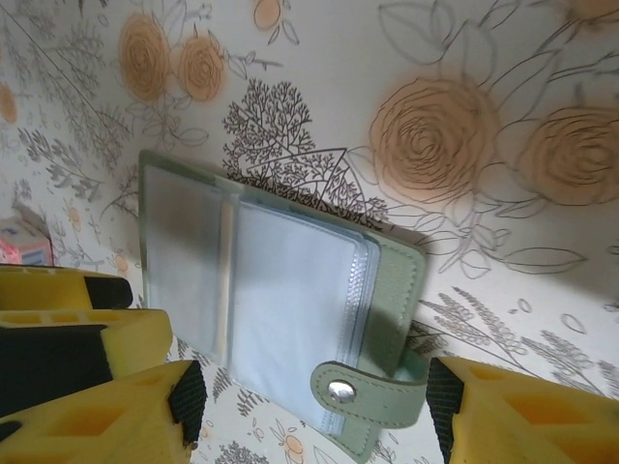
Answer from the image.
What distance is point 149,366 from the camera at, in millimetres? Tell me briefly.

About 139 mm.

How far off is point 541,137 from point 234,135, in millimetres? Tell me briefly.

Roughly 116 mm.

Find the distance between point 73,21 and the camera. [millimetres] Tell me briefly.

Roughly 207 mm from the viewpoint.

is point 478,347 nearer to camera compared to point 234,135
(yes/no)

Yes

